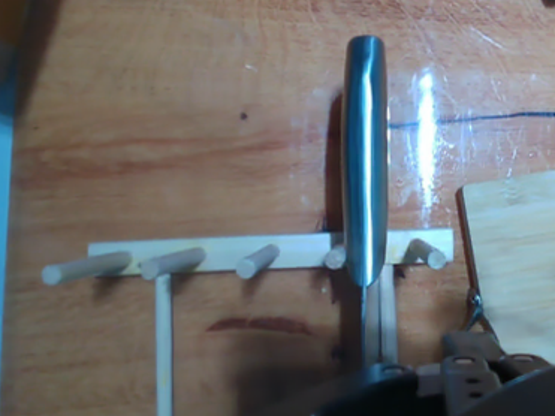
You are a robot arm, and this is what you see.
Q: Guess how far the spot at (368,124) is from the lens.
[a] 0.50 m
[b] 0.31 m
A: [b] 0.31 m
Q: What distance separates the spot at (485,229) from the camera?
[a] 0.19 m
[b] 0.38 m
[c] 0.27 m
[d] 0.14 m
A: [b] 0.38 m
Q: Estimate depth: the spot at (62,18).
[a] 0.86 m
[b] 0.43 m
[c] 3.41 m
[d] 1.71 m
A: [b] 0.43 m
